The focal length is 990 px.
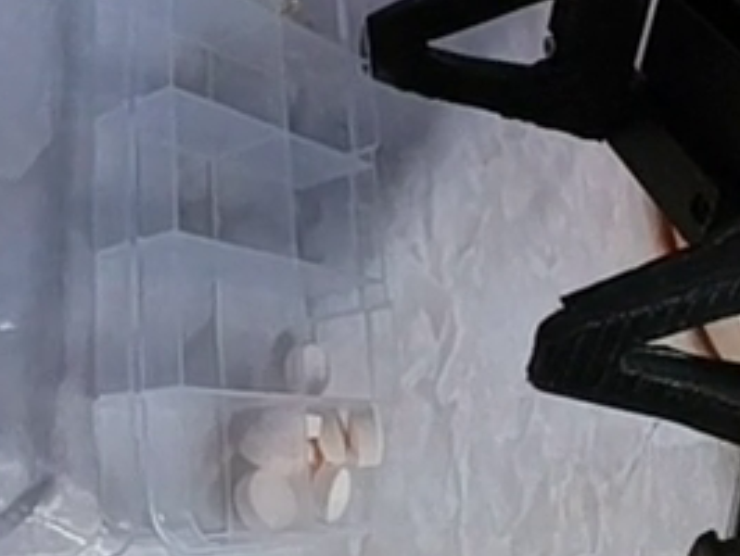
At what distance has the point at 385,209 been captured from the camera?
0.247 meters

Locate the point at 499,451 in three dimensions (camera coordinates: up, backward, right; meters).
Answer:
(-0.049, -0.272, 0.036)

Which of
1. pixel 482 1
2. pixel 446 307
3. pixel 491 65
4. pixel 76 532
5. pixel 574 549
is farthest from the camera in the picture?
pixel 574 549

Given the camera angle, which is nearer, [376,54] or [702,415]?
[702,415]

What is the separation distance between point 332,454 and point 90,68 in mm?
93

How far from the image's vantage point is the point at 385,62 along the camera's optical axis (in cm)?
22.3

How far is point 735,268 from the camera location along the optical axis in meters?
0.149

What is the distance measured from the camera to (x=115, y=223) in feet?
0.560

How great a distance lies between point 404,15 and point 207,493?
11.3cm

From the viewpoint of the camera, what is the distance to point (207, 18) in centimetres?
20.2

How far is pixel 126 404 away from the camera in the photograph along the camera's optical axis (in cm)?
16.6

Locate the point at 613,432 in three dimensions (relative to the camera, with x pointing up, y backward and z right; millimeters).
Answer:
(-57, -345, 87)

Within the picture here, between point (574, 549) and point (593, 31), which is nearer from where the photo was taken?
point (593, 31)

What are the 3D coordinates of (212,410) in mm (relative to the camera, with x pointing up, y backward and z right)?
(-25, -183, -29)

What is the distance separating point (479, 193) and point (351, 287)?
0.078m

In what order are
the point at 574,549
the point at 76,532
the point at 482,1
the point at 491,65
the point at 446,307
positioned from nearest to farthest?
the point at 76,532 → the point at 482,1 → the point at 491,65 → the point at 446,307 → the point at 574,549

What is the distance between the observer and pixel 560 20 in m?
0.238

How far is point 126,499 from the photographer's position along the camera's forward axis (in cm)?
16.2

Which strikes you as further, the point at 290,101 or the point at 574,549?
the point at 574,549

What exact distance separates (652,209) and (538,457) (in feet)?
0.590

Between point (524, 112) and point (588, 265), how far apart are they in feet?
0.397

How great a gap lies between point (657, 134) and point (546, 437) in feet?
0.341

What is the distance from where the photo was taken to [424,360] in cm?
24.7
